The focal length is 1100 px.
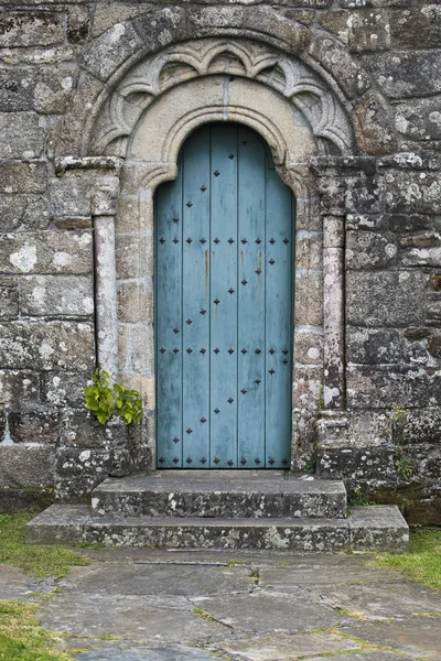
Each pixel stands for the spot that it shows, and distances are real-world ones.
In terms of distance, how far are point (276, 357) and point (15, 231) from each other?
6.14ft

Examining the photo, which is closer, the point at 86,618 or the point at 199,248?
the point at 86,618

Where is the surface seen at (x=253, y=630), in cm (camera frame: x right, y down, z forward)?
(14, 125, 461)

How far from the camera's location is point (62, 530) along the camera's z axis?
6.30 m

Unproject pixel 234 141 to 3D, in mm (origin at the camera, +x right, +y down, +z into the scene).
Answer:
(91, -1244, 7258)

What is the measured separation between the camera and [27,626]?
4.62 metres

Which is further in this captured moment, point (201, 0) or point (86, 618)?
point (201, 0)

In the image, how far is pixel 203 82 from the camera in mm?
7051

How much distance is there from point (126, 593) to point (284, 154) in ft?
10.1

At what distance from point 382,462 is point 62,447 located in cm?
198

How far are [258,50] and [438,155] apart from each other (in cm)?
130

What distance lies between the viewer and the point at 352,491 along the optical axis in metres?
6.78

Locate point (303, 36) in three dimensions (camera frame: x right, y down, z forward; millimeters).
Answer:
(512, -1807, 6785)

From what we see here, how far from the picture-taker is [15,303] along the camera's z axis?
6.97m

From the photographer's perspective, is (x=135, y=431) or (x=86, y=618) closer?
(x=86, y=618)

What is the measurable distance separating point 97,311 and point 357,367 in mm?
1669

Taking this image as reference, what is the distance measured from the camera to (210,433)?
7316 mm

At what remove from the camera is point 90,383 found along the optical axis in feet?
22.7

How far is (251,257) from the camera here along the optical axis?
23.8 ft

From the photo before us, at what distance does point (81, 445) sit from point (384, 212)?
238 centimetres

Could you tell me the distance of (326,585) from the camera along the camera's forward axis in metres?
5.42
